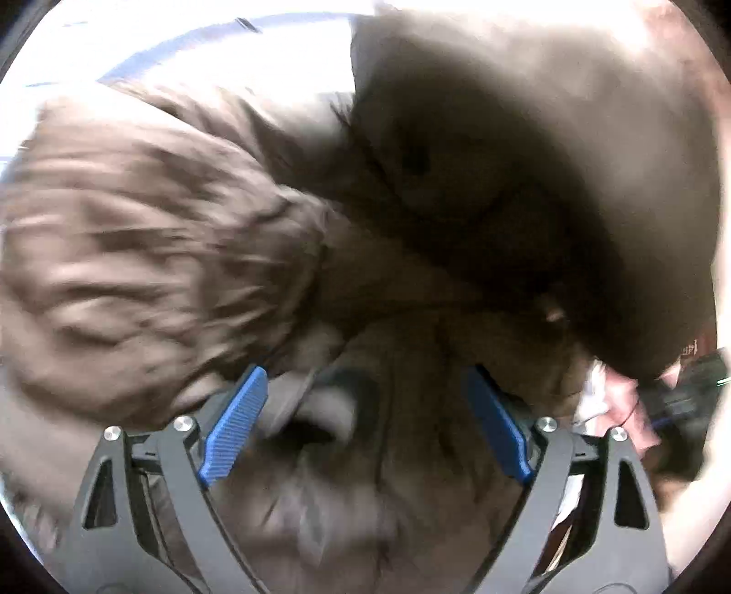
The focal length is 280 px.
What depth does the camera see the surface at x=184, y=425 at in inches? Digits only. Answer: 2.6
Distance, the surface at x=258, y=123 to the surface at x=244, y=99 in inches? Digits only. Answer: 0.8
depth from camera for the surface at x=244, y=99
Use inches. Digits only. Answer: 4.9
